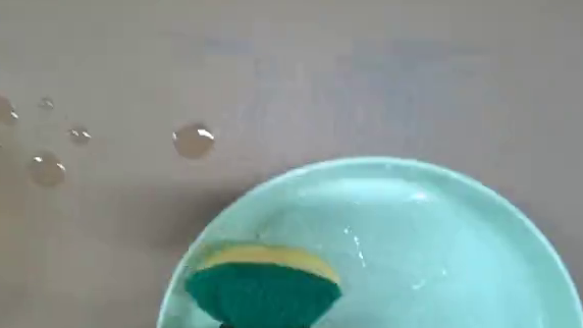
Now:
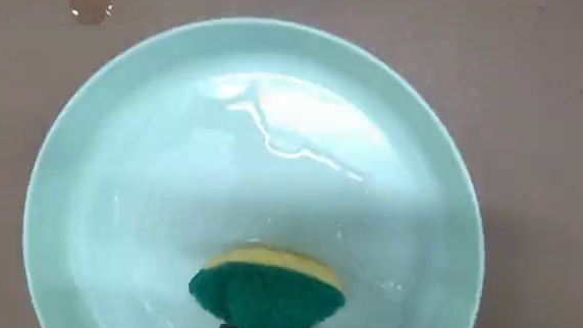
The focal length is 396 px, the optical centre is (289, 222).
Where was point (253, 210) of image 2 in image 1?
[363, 312]
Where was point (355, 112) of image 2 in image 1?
[454, 221]
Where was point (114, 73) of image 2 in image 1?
[236, 209]
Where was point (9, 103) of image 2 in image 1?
[118, 231]
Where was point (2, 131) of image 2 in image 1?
[112, 258]
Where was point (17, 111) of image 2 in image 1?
[126, 238]
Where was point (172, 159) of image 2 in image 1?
hidden
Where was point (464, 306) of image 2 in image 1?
out of view
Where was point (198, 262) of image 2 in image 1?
out of view
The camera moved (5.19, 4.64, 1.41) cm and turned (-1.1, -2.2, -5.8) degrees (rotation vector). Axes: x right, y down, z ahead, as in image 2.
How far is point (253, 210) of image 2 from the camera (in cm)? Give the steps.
Same point in image 1: (363, 312)
Lens distortion: small
Without the rotation = (363, 312) rotated by (1.1, 2.2, 5.8) degrees = (369, 312)
Shift in x = 369 − 253 = 116 px
Pixels from centre = 369 − 289 = 80 px
Depth = (focal length × move right − pixels from centre × move ahead) / shift = (396 × 5.19 − 80 × 1.41) / 116 = (2055.24 − 112.8) / 116 = 1942.44 / 116 = 16.7 cm
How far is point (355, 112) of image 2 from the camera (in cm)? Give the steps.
Same point in image 1: (454, 221)
Lens distortion: small
Without the rotation = (454, 221) rotated by (1.1, 2.2, 5.8) degrees = (472, 231)
Shift in y = 231 − 112 = 119 px
Pixels from centre = 231 − 222 = 9 px
Depth = (focal length × move down − pixels from centre × move ahead) / shift = (396 × 4.64 − 9 × 1.41) / 119 = (1837.44 − 12.69) / 119 = 1824.75 / 119 = 15.3 cm
